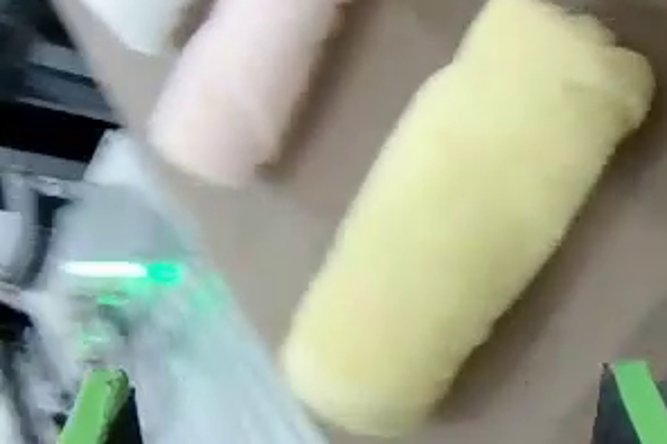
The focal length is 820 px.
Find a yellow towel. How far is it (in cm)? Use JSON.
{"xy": [487, 165], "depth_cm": 32.3}
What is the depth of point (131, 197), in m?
0.878
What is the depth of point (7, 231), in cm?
77.0
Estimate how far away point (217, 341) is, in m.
0.772
